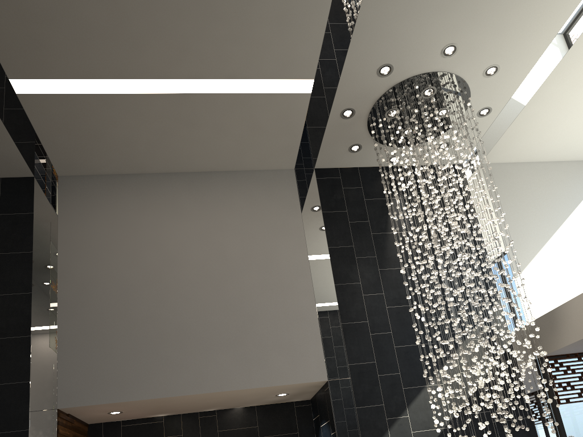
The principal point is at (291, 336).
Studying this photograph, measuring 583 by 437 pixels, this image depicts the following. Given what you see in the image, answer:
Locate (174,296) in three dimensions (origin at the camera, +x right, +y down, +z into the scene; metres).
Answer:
(-1.49, -0.50, 6.25)

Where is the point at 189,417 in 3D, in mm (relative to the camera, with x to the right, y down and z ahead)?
(-1472, 1176, 7073)

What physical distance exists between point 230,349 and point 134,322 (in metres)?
1.23

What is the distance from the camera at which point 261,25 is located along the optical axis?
15.9 ft

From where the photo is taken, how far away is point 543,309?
22.7 ft

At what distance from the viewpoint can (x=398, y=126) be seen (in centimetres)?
649

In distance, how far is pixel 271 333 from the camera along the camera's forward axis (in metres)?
6.27

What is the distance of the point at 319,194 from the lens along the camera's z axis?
7.01 m

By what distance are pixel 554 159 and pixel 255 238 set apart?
196 inches

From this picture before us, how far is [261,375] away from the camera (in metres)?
6.08

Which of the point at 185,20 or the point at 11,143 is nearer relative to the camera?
the point at 185,20

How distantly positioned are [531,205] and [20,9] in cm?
686

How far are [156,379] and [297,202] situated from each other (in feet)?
10.2

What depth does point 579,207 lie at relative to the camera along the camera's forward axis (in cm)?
757

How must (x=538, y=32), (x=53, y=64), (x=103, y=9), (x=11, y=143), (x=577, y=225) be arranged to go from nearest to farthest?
1. (x=103, y=9)
2. (x=53, y=64)
3. (x=538, y=32)
4. (x=11, y=143)
5. (x=577, y=225)

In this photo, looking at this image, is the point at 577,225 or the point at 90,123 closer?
the point at 90,123

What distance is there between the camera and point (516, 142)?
7194mm

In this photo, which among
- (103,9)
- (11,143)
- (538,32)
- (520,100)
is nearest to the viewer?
(103,9)

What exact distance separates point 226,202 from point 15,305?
2967 millimetres

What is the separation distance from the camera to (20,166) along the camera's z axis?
20.6 ft

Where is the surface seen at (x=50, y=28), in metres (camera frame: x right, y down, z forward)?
(-2.24, -2.87, 4.56)

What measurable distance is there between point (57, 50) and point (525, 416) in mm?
6751

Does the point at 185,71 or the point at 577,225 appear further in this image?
the point at 577,225
